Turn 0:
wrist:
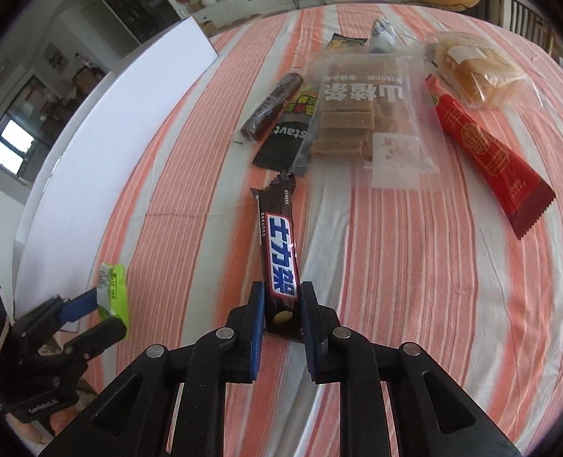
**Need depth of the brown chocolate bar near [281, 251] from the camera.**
around 0.118 m

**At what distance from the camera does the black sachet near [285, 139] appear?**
around 0.158 m

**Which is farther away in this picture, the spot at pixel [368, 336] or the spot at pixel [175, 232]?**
the spot at pixel [175, 232]

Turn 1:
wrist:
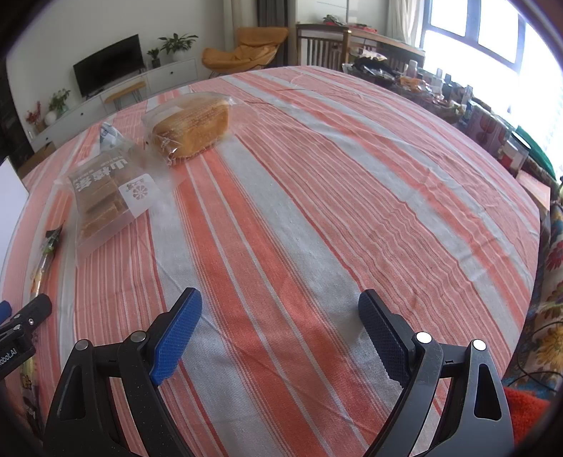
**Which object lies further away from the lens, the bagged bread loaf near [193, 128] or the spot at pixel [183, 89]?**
the spot at pixel [183, 89]

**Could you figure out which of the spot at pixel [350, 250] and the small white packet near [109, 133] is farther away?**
the small white packet near [109, 133]

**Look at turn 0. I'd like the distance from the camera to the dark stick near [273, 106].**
around 0.179 m

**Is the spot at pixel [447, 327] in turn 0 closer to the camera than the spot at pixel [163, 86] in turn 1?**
yes

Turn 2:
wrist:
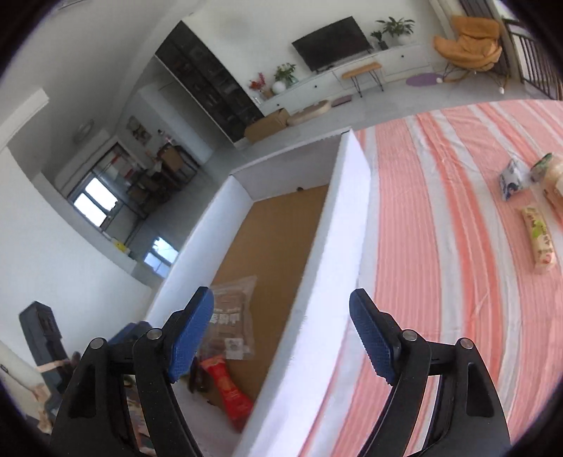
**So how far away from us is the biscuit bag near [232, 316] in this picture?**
around 0.296 m

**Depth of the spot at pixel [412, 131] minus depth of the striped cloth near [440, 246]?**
around 0.148 m

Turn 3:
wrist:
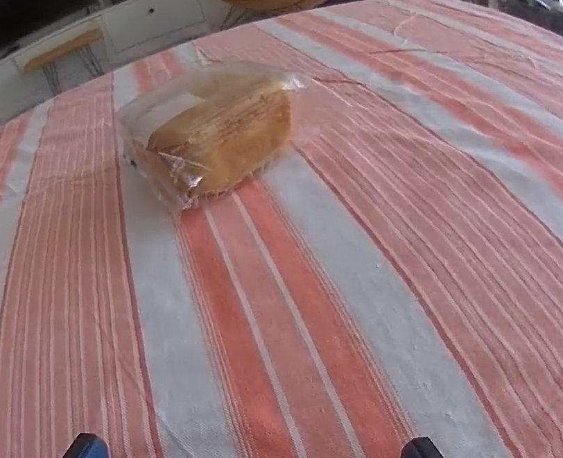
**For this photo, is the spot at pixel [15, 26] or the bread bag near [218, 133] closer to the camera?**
the bread bag near [218, 133]

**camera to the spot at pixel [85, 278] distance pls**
around 0.204 m

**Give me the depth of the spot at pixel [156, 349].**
around 0.162 m

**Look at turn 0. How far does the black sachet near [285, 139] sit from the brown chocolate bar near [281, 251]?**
around 0.086 m

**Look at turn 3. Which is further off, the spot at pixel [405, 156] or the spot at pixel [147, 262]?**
the spot at pixel [405, 156]

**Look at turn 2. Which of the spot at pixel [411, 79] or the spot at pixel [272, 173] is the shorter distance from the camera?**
the spot at pixel [272, 173]

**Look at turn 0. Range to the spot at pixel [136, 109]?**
around 0.224 m

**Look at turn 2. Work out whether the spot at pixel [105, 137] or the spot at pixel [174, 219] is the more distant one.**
the spot at pixel [105, 137]

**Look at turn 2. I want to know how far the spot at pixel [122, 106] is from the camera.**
around 3.121 m

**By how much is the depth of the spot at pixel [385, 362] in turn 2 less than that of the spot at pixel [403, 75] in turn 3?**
0.260 m

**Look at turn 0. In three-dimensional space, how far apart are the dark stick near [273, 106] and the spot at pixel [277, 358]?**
around 0.190 m

